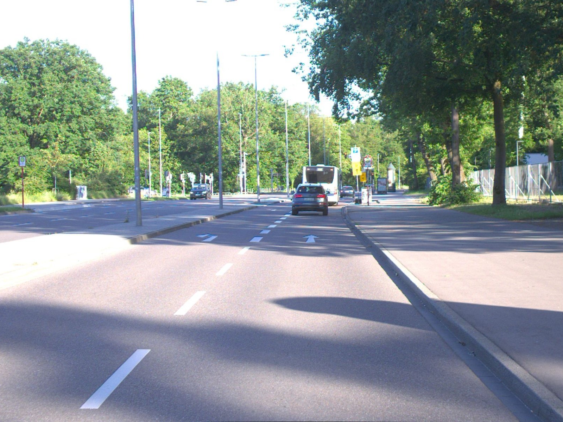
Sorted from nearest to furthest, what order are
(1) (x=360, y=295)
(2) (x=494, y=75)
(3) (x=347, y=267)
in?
(1) (x=360, y=295) → (3) (x=347, y=267) → (2) (x=494, y=75)

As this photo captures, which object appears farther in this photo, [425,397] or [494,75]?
[494,75]

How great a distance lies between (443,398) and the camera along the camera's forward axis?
8.77m

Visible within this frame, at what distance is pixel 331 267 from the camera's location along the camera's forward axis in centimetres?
2203

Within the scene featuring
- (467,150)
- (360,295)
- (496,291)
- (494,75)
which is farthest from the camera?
(467,150)

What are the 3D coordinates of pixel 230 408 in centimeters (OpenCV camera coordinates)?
(-35, 135, 831)

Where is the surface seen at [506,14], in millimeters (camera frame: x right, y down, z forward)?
(7372, -6421, 39445)

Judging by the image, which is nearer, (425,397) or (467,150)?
(425,397)

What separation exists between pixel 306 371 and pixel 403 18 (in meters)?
29.5

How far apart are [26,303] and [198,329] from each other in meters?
3.55

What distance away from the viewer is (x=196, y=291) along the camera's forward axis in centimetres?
1703

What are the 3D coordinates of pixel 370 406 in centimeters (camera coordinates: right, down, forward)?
(63, 137, 848)

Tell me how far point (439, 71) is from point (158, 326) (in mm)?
35780

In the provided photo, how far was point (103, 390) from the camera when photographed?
9.11 m

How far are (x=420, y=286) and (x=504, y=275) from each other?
130cm

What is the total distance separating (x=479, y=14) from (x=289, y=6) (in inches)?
1048

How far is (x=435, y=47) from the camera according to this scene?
44874 millimetres

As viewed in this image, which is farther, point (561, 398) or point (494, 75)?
point (494, 75)

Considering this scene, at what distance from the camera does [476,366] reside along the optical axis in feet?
34.1

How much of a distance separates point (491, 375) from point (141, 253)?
17.3 metres

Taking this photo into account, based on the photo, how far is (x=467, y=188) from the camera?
61399 millimetres

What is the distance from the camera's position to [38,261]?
69.4 feet

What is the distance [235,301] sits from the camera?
15937 mm
